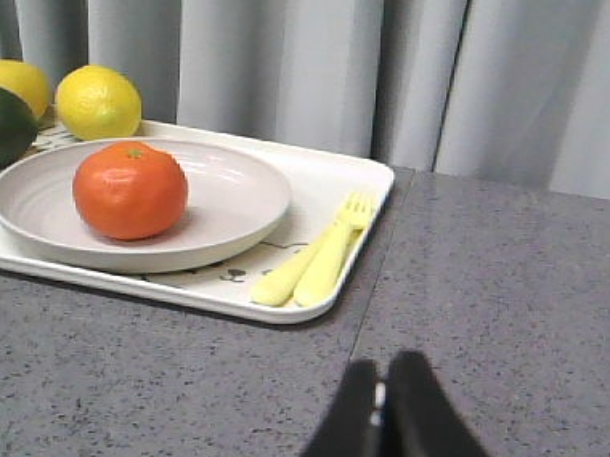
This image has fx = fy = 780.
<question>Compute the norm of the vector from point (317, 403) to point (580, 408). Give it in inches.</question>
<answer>approx. 5.5 inches</answer>
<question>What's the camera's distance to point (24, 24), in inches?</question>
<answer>approx. 30.1 inches</answer>
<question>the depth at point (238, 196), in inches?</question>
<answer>approx. 24.9 inches</answer>
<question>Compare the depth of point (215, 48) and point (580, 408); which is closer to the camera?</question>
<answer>point (580, 408)</answer>
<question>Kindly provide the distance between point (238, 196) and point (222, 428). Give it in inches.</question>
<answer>approx. 10.9 inches</answer>
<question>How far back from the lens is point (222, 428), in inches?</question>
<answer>approx. 15.0 inches</answer>
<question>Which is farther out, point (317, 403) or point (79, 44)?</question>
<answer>point (79, 44)</answer>
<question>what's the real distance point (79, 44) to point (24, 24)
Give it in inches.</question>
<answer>approx. 2.0 inches</answer>
